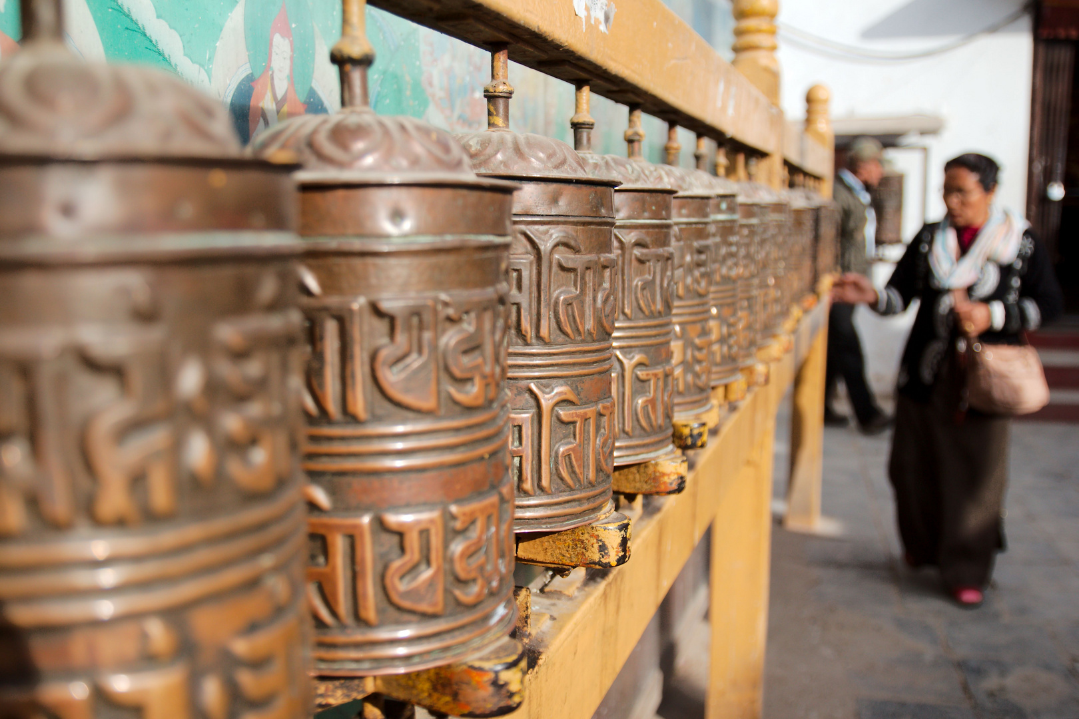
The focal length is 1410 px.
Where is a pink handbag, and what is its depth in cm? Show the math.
Pixel: (1005, 379)
Edge pixels: (967, 362), (1048, 398)
Size in pixels = sqrt((1048 - 967)^2 + (398 - 362)^2) = 89 px
True size: about 29.3 cm
Depth = focal length * true size / size in pixels = 1410 * 29.3 / 89 = 464.2 cm
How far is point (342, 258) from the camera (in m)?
1.63
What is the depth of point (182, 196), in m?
1.49
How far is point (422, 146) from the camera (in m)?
1.66
